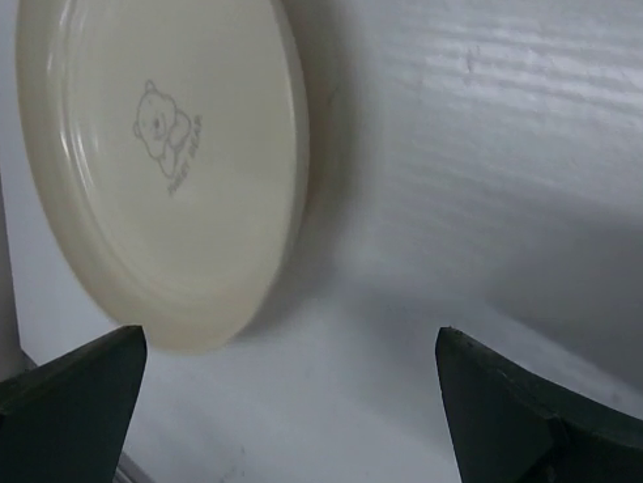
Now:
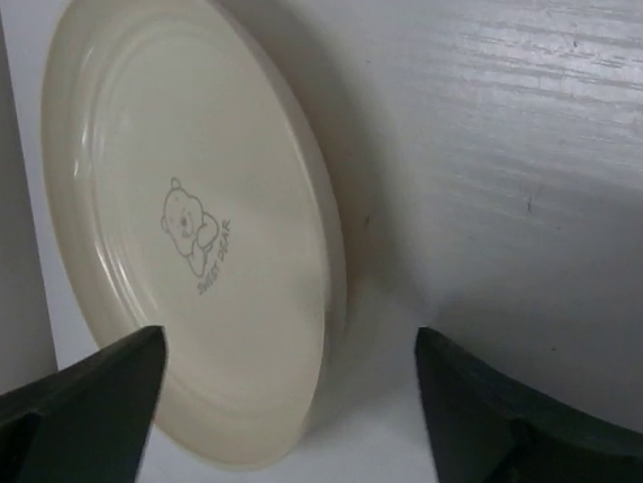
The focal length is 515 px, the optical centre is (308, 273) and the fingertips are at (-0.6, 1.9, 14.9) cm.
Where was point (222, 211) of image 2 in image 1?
[195, 110]
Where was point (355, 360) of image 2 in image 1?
[310, 244]
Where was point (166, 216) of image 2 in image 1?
[139, 121]
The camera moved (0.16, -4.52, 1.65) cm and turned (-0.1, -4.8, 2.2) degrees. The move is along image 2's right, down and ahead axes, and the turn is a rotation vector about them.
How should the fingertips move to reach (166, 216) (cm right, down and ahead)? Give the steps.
Same point in image 1: (139, 121)
Lens distortion: small
Corrected for the turn = (139, 121) rotated by (0.1, 4.8, -2.2) degrees = (180, 129)
Shift in y = 129 - 216 = -87 px
Pixels from centre = 129 - 273 = -144 px
Depth = (focal length * move down - pixels from centre * move ahead) / shift = (515 * (-4.52) - (-144) * 1.65) / (-87) = (-2327.8 - (-237.6)) / (-87) = -2090.2 / (-87) = 24.0 cm
Right of the camera = (x - centre x) * depth / focal length = (166 - 308) * 24.0 / 515 = -6.6 cm
Down from the camera = (y - centre y) * depth / focal length = (216 - 273) * 24.0 / 515 = -2.7 cm
Offset = (right, down, depth) - fingertips = (-6.6, -2.7, 24.0) - (-0.6, 1.9, 14.9) = (-6.0, -4.6, 9.1) cm
Between the fingers? no
